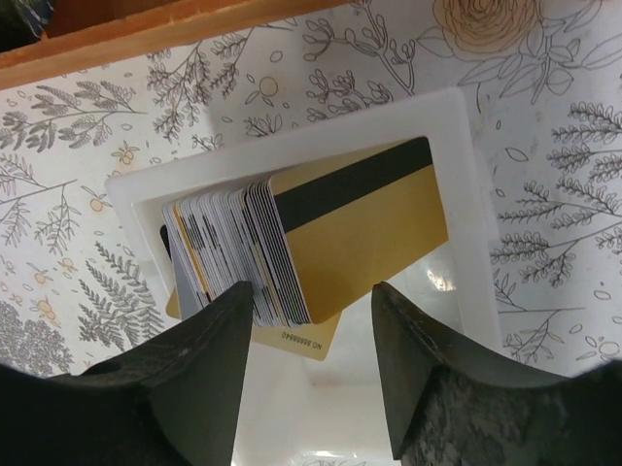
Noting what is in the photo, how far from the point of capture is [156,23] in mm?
151

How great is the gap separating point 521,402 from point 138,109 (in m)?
0.23

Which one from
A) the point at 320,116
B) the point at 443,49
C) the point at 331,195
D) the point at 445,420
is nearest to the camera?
the point at 445,420

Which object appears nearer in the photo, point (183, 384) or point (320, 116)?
point (183, 384)

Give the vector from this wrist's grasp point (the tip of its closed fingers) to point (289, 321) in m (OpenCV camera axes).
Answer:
(-0.008, 0.012, 0.001)

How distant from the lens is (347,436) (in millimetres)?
213

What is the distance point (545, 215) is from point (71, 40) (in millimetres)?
207

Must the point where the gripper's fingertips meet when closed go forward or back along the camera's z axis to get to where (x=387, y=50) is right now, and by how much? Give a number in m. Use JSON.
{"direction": "forward", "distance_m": 0.027}

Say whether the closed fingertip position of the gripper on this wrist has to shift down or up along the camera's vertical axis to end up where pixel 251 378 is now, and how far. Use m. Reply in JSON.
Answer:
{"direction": "down", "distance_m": 0.055}

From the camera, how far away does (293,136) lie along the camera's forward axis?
12.3 cm

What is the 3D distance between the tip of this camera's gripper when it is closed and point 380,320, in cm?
3.1

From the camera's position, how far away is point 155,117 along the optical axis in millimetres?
220

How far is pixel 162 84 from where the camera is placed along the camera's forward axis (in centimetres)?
21.2

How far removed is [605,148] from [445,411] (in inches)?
6.00

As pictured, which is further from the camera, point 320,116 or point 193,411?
point 320,116

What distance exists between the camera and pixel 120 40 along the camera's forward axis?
0.16 metres

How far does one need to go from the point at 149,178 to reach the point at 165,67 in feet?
0.31

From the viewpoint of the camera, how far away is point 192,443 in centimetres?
7.7

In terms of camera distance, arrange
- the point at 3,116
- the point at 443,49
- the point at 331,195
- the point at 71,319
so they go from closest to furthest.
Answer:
the point at 331,195 → the point at 443,49 → the point at 3,116 → the point at 71,319

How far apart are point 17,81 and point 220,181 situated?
15.8cm

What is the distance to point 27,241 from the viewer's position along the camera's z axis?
28.4 cm

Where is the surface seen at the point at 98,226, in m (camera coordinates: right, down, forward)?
(-0.131, -0.004, 0.260)

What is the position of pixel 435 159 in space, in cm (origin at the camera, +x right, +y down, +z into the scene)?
(3.4, -2.0, 11.3)

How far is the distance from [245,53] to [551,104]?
13.3 centimetres

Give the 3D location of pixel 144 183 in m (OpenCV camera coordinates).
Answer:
(-0.056, -0.016, 0.142)

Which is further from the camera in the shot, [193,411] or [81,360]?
[81,360]

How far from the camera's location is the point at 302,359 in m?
0.25
